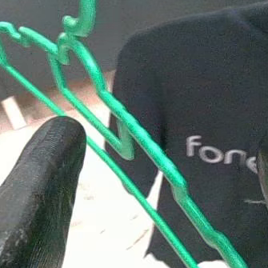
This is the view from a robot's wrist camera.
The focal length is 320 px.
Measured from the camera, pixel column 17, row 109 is 1.12 metres away.
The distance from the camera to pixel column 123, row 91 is 0.33 metres.
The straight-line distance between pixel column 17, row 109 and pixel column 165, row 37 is 0.95 metres.
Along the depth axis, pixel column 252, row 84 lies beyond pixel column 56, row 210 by 0.18 metres.
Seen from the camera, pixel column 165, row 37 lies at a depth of 0.27 metres.
